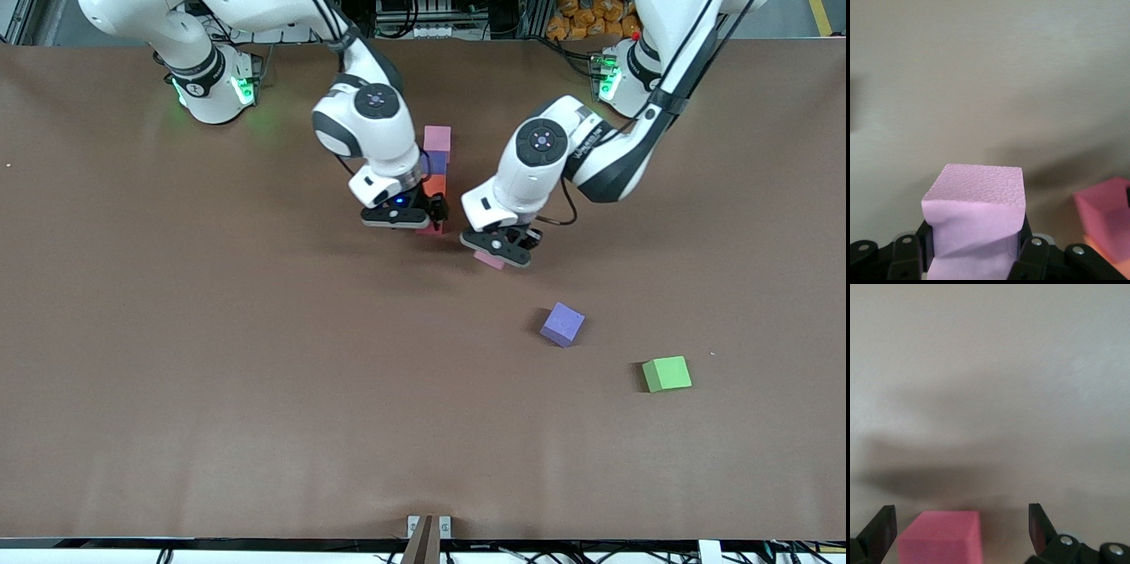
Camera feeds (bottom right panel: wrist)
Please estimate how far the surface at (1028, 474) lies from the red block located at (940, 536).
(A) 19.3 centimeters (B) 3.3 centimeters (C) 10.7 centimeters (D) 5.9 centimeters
C

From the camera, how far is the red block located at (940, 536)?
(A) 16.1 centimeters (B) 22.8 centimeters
A

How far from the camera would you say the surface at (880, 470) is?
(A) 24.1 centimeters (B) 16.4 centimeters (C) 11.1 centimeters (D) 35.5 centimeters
A

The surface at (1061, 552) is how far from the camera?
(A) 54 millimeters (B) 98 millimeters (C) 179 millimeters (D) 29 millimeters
B

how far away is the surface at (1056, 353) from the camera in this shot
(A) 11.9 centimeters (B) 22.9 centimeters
B

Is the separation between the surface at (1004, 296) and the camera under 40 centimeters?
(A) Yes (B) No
A

